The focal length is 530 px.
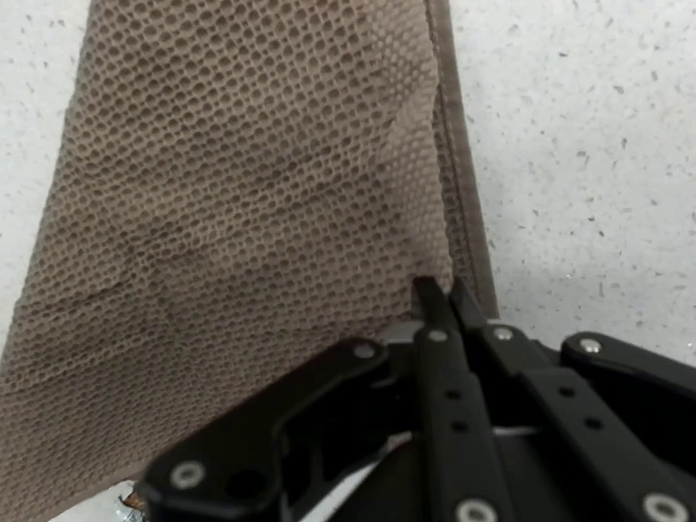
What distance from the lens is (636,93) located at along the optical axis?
0.602 feet

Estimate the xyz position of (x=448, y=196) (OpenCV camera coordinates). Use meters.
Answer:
(0.040, -0.025, 0.208)

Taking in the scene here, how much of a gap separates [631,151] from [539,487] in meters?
0.149

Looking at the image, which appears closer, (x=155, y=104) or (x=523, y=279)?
(x=155, y=104)

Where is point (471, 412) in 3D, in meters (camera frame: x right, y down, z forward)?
(0.021, 0.026, 0.091)

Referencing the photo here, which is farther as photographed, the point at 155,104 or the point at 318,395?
the point at 155,104

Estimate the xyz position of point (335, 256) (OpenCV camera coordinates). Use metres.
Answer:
(-0.005, -0.002, 0.196)

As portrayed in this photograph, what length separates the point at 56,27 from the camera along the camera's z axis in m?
0.219

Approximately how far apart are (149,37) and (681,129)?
188 mm

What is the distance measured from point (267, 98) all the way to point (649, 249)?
6.02 inches

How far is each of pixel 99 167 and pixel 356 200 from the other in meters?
0.098

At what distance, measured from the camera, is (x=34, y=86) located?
0.232 meters

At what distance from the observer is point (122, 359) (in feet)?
0.723

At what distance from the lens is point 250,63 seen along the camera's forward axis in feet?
0.612

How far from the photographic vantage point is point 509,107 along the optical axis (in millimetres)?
194

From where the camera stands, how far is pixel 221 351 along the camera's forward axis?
22.2 centimetres

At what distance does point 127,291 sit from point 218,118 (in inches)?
3.10

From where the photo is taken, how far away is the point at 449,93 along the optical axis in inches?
7.64

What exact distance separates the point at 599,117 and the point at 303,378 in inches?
5.80

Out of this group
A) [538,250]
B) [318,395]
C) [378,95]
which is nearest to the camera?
[318,395]

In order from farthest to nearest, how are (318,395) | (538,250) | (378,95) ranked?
(538,250), (378,95), (318,395)

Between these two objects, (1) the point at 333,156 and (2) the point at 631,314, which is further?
(2) the point at 631,314

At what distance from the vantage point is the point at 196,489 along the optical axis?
8.2cm
